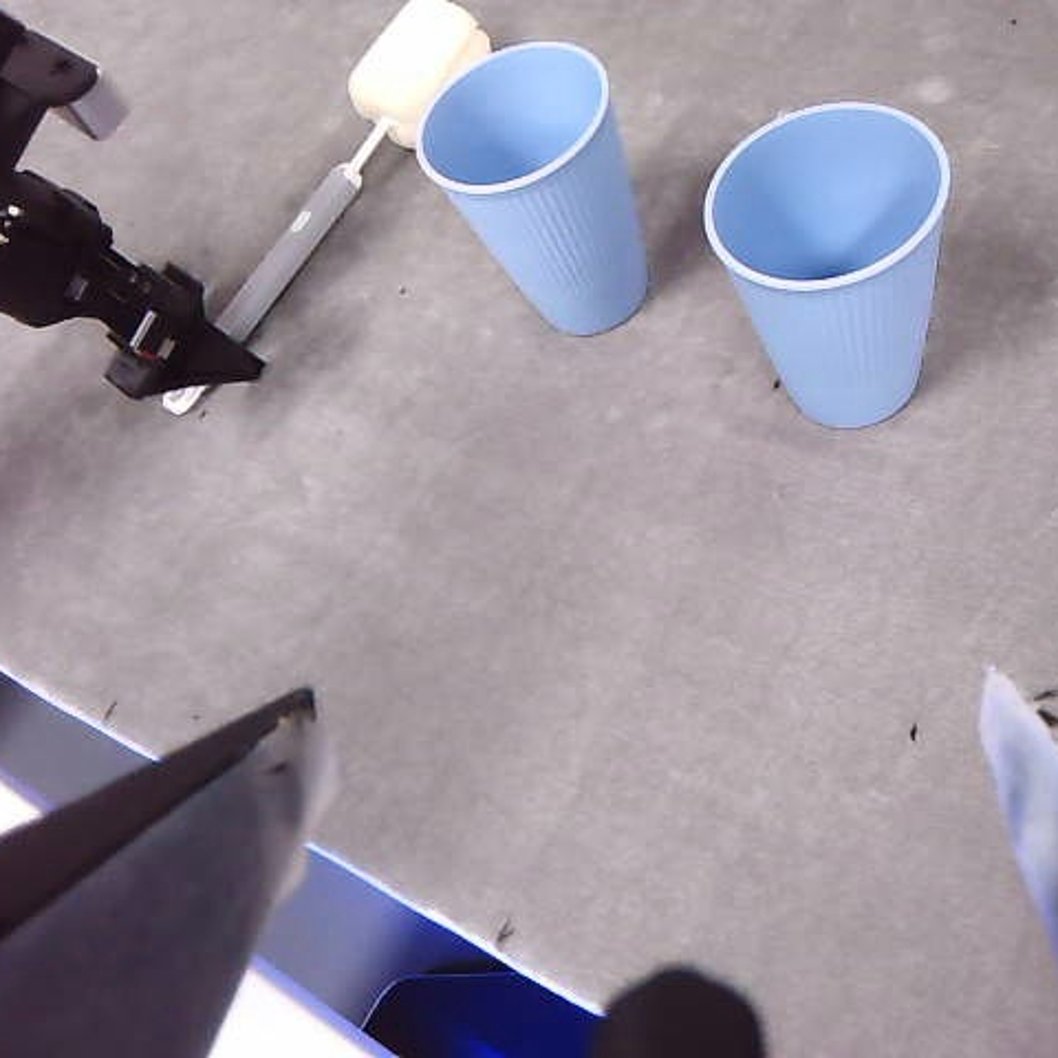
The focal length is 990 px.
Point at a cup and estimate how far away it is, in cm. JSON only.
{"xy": [825, 208], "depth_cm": 38.6}
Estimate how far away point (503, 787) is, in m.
0.384
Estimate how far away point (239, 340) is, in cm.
53.1
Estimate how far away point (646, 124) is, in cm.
53.4
